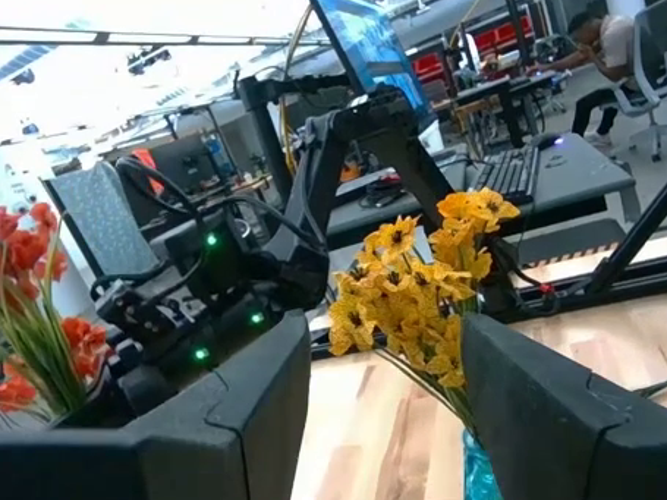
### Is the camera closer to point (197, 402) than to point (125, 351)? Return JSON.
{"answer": true}

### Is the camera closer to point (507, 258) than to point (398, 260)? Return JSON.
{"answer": false}

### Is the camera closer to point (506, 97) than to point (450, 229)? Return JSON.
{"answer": false}

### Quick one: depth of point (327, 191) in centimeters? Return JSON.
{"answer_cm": 50.8}

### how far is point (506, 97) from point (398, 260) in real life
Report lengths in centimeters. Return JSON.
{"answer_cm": 361.2}

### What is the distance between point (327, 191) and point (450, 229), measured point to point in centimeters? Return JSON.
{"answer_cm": 20.8}

